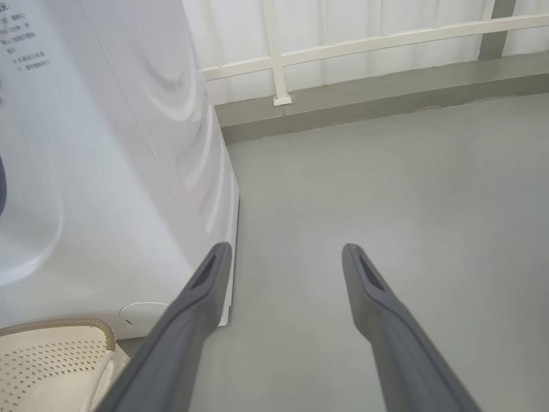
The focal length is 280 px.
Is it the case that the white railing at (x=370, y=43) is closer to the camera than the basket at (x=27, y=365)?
no
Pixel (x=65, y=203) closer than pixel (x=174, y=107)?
yes
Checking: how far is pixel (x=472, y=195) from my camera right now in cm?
68.5 centimetres
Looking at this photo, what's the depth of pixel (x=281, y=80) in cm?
111.3 centimetres
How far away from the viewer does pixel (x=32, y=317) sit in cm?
44.1 centimetres
